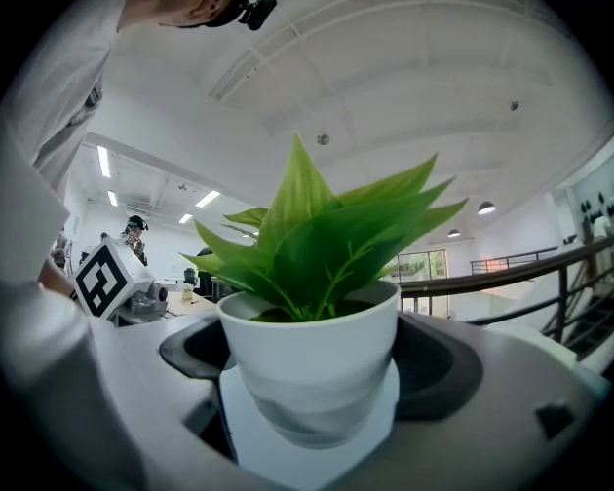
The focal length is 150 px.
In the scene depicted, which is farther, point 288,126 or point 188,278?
point 188,278

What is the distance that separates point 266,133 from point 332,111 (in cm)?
126.0

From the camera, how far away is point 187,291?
1375 millimetres

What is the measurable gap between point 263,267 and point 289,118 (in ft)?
10.00

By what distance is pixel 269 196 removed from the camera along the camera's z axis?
244.2 centimetres

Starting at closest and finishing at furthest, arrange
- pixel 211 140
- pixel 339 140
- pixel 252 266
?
pixel 252 266 < pixel 211 140 < pixel 339 140

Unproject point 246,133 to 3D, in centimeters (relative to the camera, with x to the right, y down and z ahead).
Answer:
(-99.3, -178.4, 192.0)

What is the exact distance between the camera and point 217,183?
64.82 inches

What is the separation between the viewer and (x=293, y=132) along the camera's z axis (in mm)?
2275

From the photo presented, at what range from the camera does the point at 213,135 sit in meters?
1.49

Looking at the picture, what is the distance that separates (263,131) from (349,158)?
2031 millimetres

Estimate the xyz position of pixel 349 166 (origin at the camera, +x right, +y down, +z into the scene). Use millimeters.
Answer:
(1079, -2036, 3390)

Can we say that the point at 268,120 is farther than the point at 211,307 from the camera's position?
Yes

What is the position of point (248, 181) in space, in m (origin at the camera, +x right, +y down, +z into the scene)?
(-0.900, -0.965, 2.041)

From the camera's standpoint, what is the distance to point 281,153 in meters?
2.66

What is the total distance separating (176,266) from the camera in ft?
16.38

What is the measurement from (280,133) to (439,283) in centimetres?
322.8

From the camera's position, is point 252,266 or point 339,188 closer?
point 252,266

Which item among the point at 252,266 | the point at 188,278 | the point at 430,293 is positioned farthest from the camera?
the point at 188,278

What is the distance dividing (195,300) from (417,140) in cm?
474.7

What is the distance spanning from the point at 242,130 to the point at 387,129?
2.69 meters

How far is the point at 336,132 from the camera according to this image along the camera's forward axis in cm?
242.8

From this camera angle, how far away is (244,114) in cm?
180.9
